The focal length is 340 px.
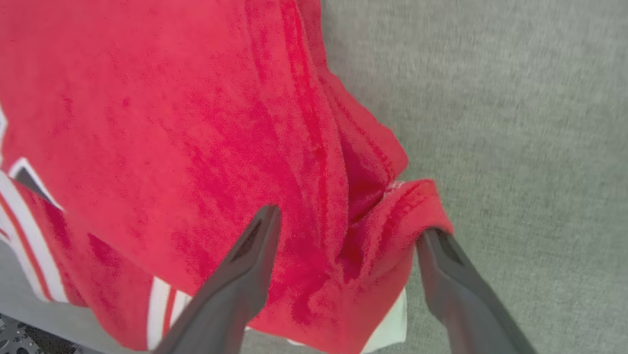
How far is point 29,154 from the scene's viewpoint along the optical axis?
163 millimetres

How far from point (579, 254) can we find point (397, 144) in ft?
0.260

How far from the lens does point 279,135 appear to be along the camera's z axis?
0.129 meters

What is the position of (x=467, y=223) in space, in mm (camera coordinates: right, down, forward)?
(59, 18, 129)

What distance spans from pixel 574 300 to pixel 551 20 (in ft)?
0.345

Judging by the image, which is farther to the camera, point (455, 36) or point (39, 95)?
point (39, 95)

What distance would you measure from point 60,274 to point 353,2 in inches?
7.44

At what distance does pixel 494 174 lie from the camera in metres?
0.124

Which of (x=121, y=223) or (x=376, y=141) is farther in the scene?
(x=121, y=223)

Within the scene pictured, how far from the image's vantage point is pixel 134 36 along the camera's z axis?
0.471 ft

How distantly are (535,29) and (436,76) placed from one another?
38 millimetres

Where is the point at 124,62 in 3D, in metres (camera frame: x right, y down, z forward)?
(-0.079, -0.048, 0.147)

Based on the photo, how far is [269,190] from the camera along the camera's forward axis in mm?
136

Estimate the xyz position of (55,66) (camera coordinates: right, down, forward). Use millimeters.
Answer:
(-113, -49, 154)

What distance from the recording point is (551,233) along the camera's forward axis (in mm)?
123

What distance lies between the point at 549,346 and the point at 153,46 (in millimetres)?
198

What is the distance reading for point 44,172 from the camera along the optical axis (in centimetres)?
16.3

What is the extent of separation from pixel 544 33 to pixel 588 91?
0.085 feet

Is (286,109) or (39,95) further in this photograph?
(39,95)

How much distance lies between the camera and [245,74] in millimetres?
131

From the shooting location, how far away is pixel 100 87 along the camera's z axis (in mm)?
151
